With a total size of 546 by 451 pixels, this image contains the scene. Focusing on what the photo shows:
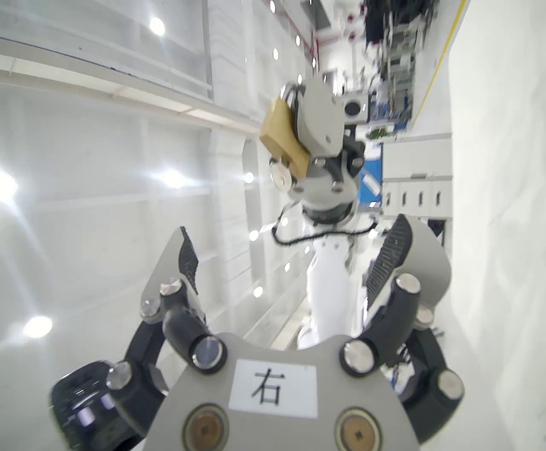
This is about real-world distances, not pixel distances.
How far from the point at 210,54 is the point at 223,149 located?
6.006 feet

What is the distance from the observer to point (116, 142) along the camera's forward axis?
9.299ft

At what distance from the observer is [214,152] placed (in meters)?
3.998

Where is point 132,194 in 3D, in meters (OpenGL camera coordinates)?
(-2.236, 0.308, -3.043)

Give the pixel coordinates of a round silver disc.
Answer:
(281, 179)

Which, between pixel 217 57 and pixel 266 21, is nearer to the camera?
pixel 217 57

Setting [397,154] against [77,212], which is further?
[77,212]

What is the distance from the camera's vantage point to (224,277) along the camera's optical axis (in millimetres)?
4290

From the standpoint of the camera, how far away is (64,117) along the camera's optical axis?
2323 millimetres

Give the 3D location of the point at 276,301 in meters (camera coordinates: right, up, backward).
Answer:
(-0.001, -2.396, -5.557)

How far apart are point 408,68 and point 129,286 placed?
286.58 inches

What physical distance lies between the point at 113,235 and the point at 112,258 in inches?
13.75

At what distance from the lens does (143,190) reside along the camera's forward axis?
315.2cm

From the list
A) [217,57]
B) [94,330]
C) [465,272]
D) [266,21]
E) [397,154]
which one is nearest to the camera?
[465,272]

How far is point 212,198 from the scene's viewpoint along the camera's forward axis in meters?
4.120

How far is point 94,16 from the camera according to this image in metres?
2.254

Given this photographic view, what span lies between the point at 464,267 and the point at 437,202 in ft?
5.184

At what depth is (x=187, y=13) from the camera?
11.088 feet
